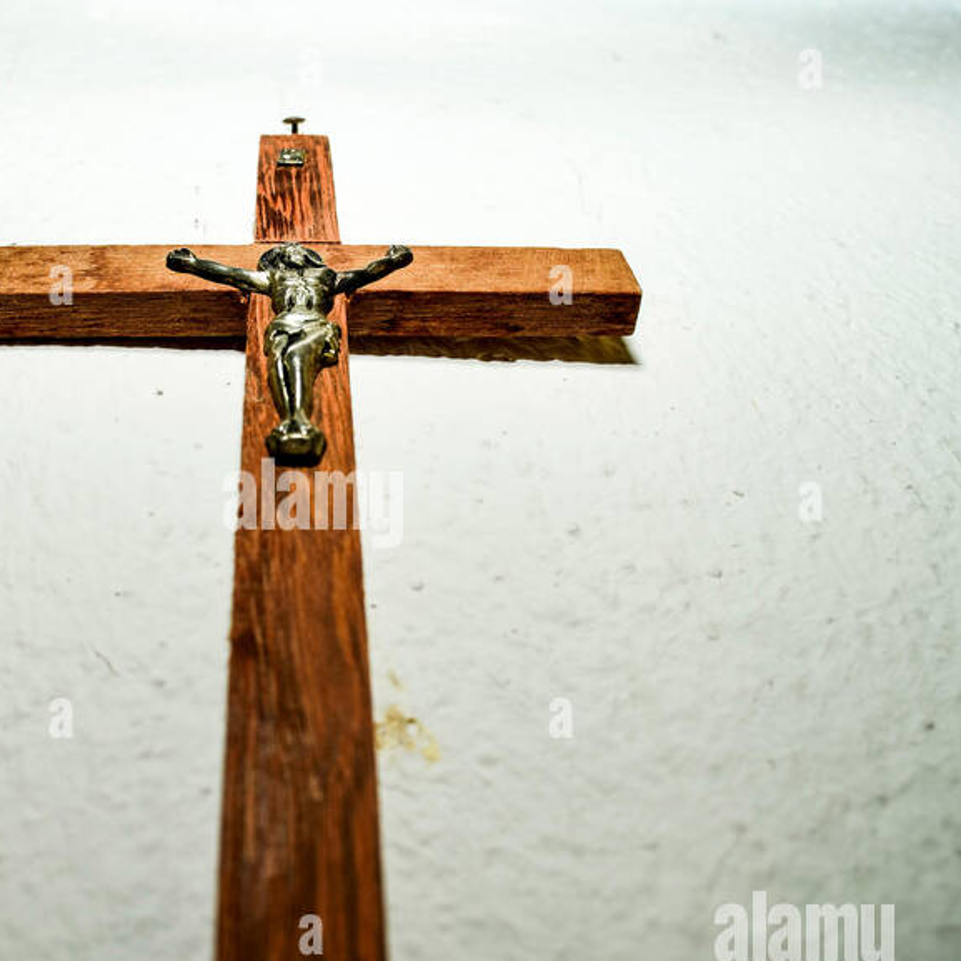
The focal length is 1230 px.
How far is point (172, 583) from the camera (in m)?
0.196
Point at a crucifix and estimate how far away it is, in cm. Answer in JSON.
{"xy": [292, 565], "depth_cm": 18.0}
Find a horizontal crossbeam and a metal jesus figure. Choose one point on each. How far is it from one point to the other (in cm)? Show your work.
Horizontal crossbeam: pixel (219, 310), depth ≈ 23.4 cm
Metal jesus figure: pixel (293, 330), depth ≈ 21.3 cm
Gap across the image ≈ 1.7 cm
Depth gap = 23.4 - 21.3 = 2.1 cm
Total distance = sqrt(gap across the image^2 + depth gap^2) = sqrt(1.7^2 + 2.1^2) = 2.7 cm
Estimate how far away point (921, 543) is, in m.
0.206
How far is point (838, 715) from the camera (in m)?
0.184
